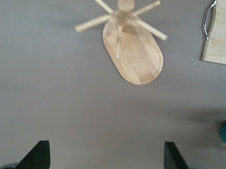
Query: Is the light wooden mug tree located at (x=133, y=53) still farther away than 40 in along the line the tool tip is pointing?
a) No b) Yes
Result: a
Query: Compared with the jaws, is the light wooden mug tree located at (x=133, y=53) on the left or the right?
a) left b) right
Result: b
